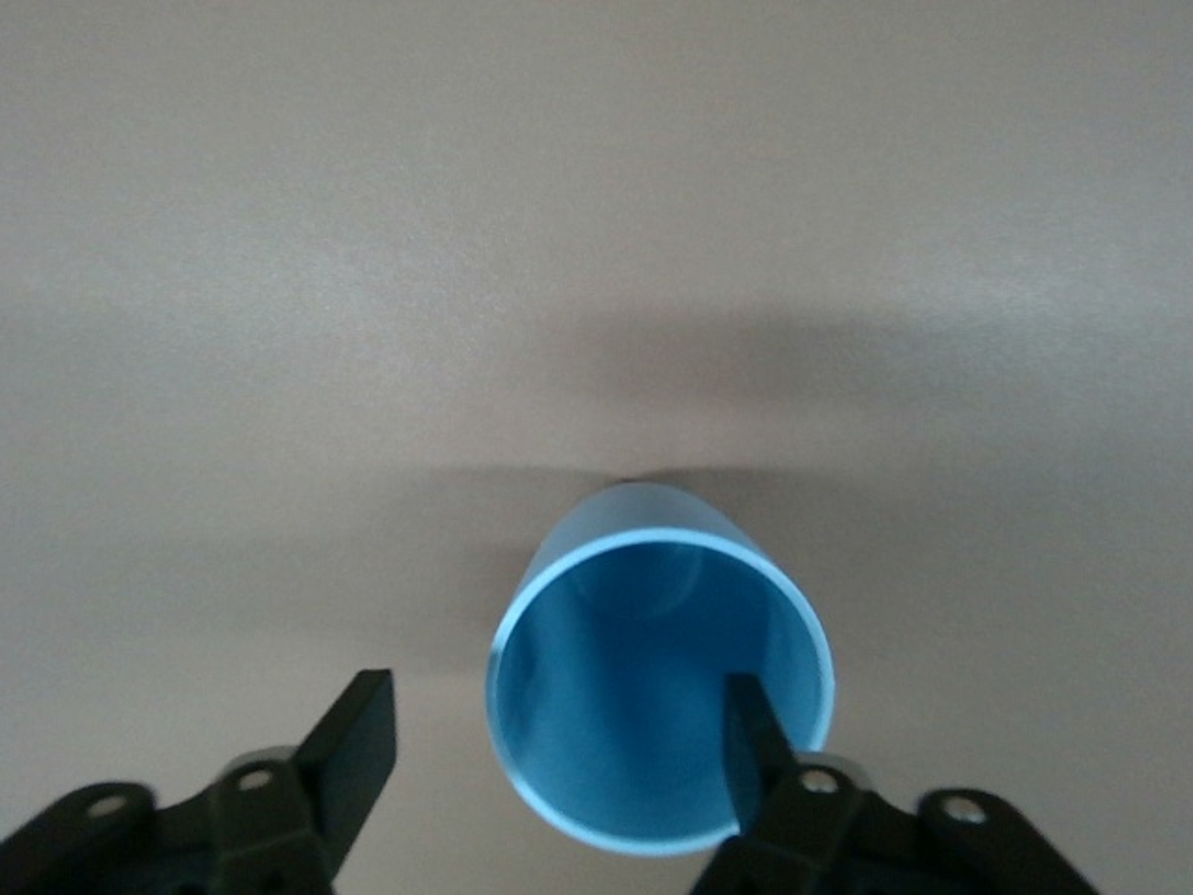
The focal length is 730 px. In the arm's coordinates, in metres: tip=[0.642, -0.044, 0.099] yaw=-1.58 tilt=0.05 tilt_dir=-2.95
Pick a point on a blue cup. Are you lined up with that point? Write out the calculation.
Blue cup: pixel (647, 597)
Going straight down, the gripper lands at: (563, 663)
Offset right in the image ≈ 0.026 m
Offset up in the image ≈ 0.001 m
Image right, in the arm's axes = (cos(yaw), sin(yaw)) = (cos(-1.58), sin(-1.58)) = (-0.009, -1.000)
Image up, in the arm's axes = (-sin(yaw), cos(yaw)) = (1.000, -0.009)
Move = offset right × image right + offset up × image up = 0.026 × (-0.009, -1.000) + 0.001 × (1.000, -0.009) = (0.001, -0.026) m
Goal = tip + move = (0.642, -0.044) + (0.001, -0.026) = (0.643, -0.070) m
Distance to move = √(0.001² + (-0.026)²) = 0.026 m
Lined up (within 0.02 m)? 0.026 ≥ 0.02, so no
